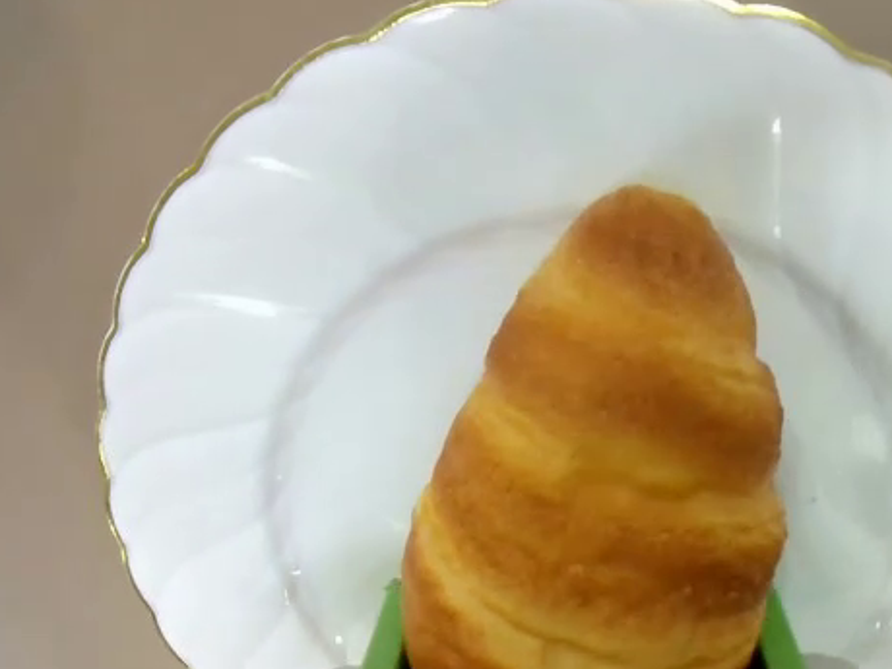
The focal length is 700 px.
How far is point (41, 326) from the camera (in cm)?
14.2
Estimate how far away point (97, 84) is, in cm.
11.7
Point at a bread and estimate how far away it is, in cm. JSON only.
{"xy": [596, 501], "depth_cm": 9.4}
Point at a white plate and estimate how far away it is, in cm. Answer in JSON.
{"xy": [220, 326], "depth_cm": 12.5}
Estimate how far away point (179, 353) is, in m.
0.128
